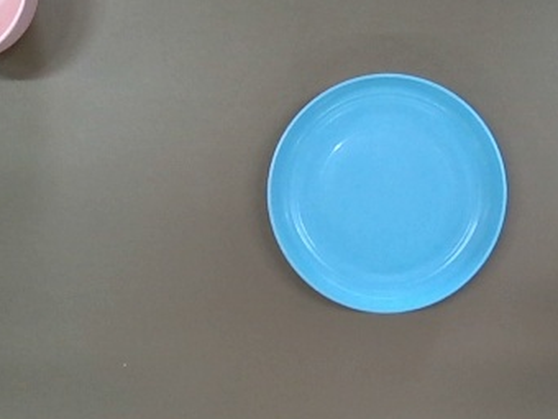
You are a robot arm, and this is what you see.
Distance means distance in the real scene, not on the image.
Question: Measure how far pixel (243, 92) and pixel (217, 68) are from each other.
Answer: Looks like 3 cm.

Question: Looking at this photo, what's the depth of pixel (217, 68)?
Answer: The depth is 56 cm.

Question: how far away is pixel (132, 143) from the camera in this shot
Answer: Close to 57 cm.

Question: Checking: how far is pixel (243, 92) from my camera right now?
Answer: 56 cm from the camera.

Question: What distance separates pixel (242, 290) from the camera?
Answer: Somewhere near 57 cm.

